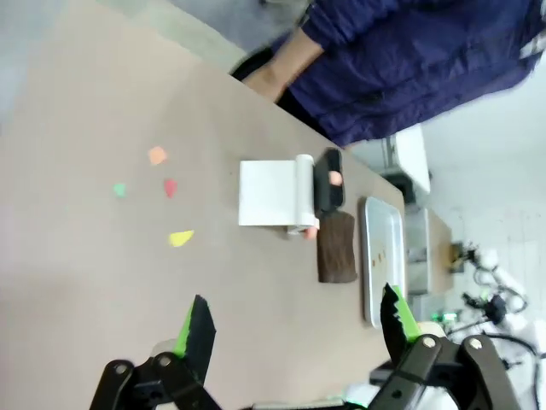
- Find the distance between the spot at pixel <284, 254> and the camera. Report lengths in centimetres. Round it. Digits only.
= 54
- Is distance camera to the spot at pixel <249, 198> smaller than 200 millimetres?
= no
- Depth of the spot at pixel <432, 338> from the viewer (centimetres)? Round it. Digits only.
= 9
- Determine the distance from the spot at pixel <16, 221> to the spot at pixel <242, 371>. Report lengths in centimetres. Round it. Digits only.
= 37
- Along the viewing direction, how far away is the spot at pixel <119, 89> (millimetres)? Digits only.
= 319
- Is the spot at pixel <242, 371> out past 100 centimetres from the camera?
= no
